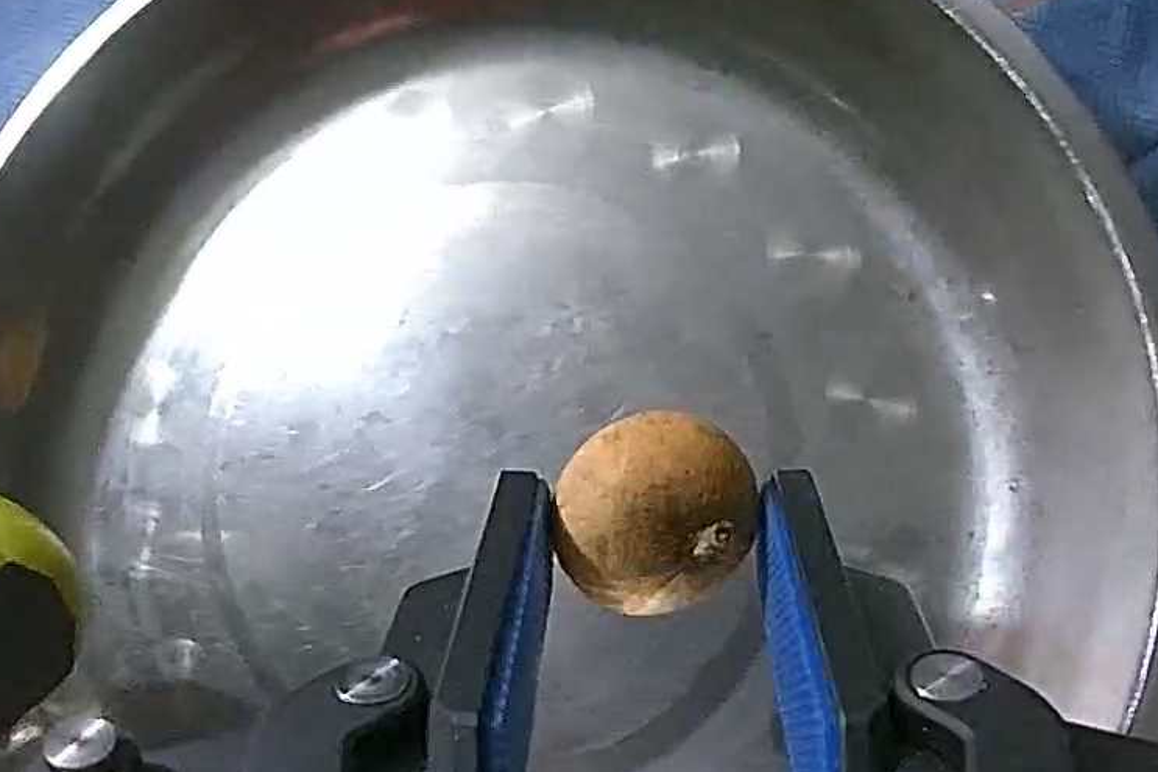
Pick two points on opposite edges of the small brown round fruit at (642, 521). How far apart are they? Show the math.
Physical size: about 2.6 cm
Endpoints: (578, 586), (728, 436)
Size in pixels = sqrt((728 - 578)^2 + (586 - 436)^2) = 212 px
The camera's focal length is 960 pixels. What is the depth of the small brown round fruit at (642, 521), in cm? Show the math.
Distance = focal length * physical size / size in pixels = 960 * 2.6 / 212 = 11.8 cm
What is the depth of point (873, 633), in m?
0.09
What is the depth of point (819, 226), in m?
0.17
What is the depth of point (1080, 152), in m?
0.14
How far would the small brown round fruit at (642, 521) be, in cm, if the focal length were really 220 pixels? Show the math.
Distance = focal length * physical size / size in pixels = 220 * 2.6 / 212 = 2.7 cm
